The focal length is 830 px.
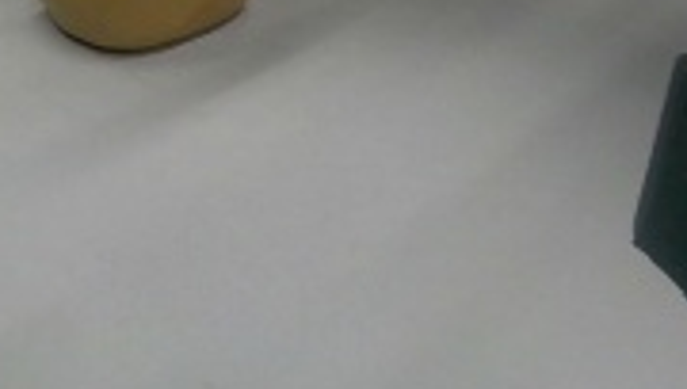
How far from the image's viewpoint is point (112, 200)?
226 millimetres

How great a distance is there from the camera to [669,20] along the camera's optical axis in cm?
36.2

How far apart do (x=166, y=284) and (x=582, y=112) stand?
0.162m

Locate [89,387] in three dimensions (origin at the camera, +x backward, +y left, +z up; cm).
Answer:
(-17.8, 5.6, -4.3)

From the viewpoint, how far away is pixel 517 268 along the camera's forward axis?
232 mm

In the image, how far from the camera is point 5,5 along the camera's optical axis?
305 mm

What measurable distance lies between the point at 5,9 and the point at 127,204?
0.129 meters

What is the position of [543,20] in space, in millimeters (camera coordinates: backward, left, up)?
(-349, -78, 70)

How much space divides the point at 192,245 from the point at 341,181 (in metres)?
0.053

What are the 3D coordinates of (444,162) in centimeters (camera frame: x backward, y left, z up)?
(-26.5, -3.0, 1.0)

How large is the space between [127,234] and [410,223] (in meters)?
0.079

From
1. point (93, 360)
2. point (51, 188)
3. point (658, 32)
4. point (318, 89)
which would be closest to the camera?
point (93, 360)

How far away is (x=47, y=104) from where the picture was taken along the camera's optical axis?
0.844ft

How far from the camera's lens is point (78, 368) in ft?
0.597

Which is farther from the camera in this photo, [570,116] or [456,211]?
[570,116]

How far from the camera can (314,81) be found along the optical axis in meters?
0.290

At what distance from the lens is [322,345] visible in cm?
20.0

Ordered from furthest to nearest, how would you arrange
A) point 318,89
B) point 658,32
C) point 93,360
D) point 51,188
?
point 658,32 > point 318,89 > point 51,188 > point 93,360

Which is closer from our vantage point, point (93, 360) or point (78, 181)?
point (93, 360)

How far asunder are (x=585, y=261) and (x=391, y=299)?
58mm

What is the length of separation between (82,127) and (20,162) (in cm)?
2.4

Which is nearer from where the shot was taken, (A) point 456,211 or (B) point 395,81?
(A) point 456,211

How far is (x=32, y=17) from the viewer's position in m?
0.301
